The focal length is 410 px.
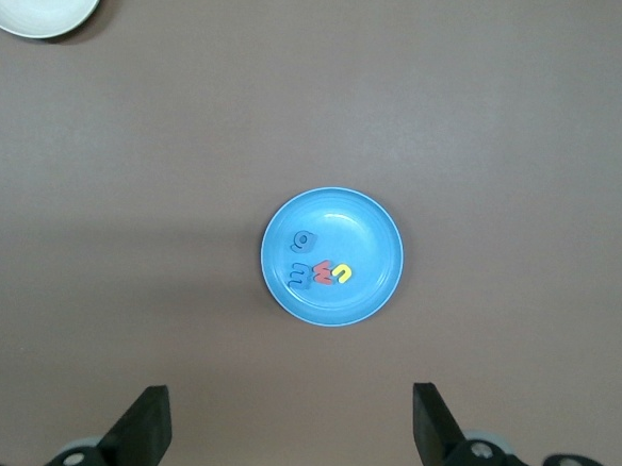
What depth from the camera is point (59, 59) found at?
575 millimetres

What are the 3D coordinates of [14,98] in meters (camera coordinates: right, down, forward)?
(-0.416, -0.189, 0.585)

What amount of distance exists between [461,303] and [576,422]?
26.3cm

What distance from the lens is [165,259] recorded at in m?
0.605

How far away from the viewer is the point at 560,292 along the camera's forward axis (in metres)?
0.582

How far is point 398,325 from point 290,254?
0.190 m

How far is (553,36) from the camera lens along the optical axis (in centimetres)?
53.9

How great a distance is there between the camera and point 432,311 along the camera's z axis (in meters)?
0.595

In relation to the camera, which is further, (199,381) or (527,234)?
(199,381)

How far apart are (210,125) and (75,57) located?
0.678 feet

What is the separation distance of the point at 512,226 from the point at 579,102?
0.612 ft

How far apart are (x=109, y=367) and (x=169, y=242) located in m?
0.223

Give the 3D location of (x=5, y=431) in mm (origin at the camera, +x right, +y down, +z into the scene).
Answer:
(-486, 317, 657)

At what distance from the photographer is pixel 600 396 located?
59.9 cm

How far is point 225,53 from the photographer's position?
564mm

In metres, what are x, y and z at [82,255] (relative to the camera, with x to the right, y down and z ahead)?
(-0.337, 0.034, 0.611)

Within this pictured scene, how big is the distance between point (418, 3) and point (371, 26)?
0.067 meters

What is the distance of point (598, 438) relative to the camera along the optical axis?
1.996 ft

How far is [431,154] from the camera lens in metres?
0.567

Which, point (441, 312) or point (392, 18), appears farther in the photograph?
point (441, 312)
